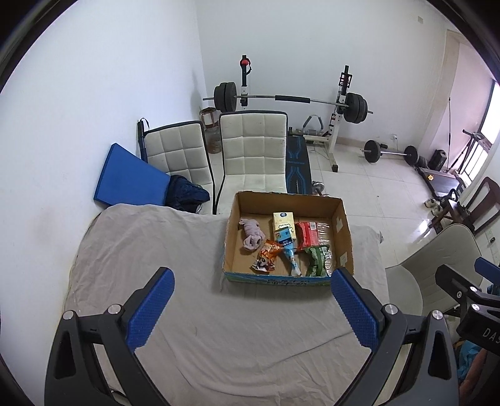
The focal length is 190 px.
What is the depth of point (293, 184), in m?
1.547
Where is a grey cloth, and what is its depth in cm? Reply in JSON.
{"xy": [156, 250], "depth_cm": 56.8}
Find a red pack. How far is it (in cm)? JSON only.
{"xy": [305, 235], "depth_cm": 55.5}
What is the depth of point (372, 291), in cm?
46.4
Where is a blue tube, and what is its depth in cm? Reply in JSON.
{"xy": [289, 251], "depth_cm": 52.3}
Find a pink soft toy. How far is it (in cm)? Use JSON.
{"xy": [251, 235], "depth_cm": 54.8}
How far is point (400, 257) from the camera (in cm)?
121.5
